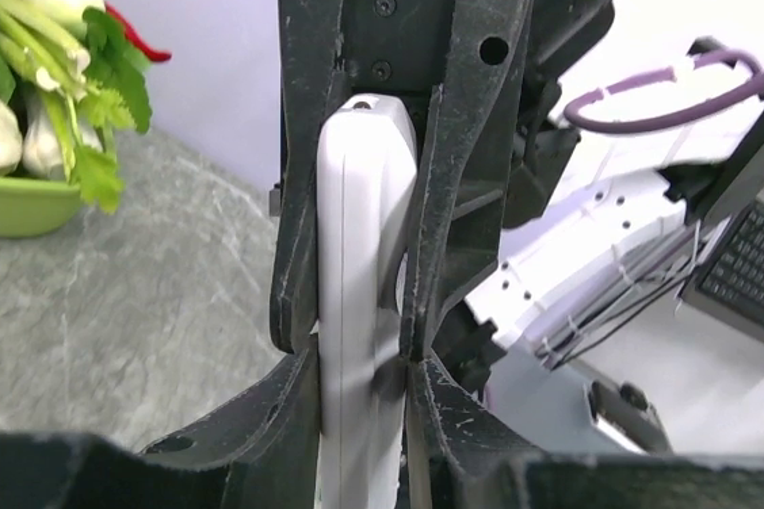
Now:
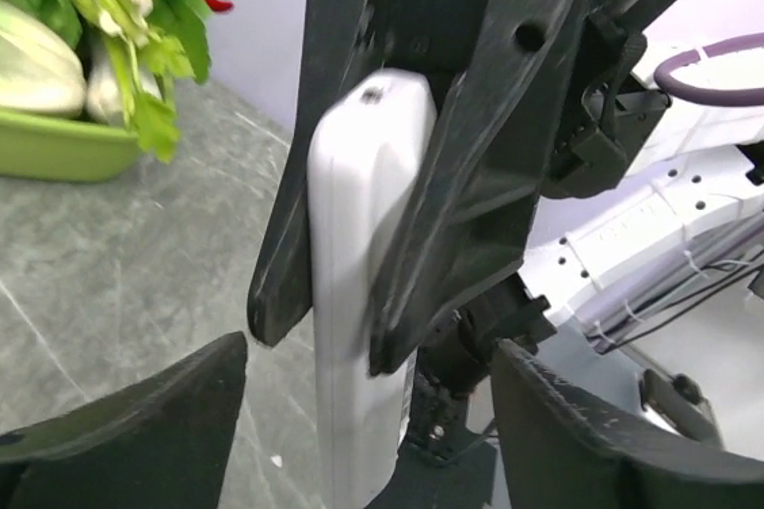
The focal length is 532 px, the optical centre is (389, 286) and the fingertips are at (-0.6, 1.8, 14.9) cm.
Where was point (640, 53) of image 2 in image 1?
[558, 97]
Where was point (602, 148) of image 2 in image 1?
[525, 181]
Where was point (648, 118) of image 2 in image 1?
[560, 155]
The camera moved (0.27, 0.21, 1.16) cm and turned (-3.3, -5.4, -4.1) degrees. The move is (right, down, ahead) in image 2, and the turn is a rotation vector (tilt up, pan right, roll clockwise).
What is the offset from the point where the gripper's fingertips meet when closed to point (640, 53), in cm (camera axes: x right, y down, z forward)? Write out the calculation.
In image 1: (558, 97)
Lens distortion: small, but the shift is too small to rely on once the turn is undone
Depth ≈ 23.9 cm
Right of the camera ≈ 11.4 cm
Down from the camera ≈ -10.6 cm
From the fingertips = (right, down, depth) - fingertips = (11.4, -10.6, 23.9) - (-0.6, 1.8, 14.9) = (12.0, -12.4, 9.0) cm
Would the fingertips close on that exact spot? no
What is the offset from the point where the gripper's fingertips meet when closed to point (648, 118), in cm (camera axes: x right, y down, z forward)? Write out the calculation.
In image 1: (560, 155)
Lens distortion: too large to triangulate
Depth ≈ 26.5 cm
Right of the camera ≈ 13.0 cm
Down from the camera ≈ -8.5 cm
From the fingertips = (right, down, depth) - fingertips = (13.0, -8.5, 26.5) - (-0.6, 1.8, 14.9) = (13.6, -10.3, 11.6) cm
Would the fingertips close on that exact spot? no
